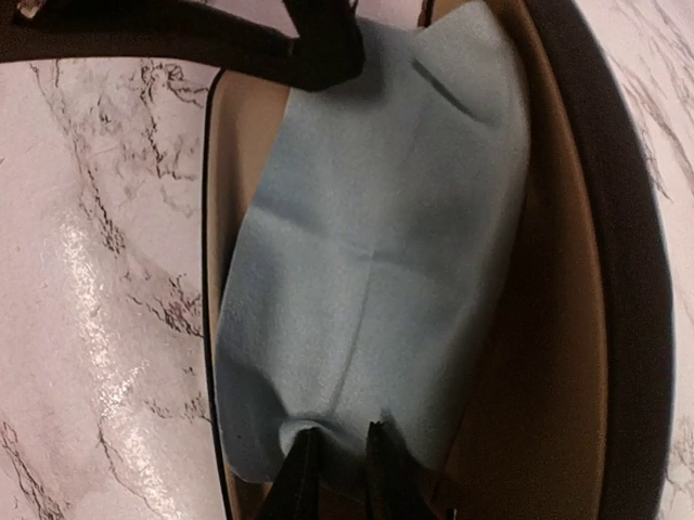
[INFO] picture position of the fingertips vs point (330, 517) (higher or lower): higher
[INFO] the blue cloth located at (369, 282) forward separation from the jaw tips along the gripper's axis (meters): 0.029
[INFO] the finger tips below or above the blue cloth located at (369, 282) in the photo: below
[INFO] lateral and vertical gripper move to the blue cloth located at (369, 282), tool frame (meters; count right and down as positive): 0.008, -0.036
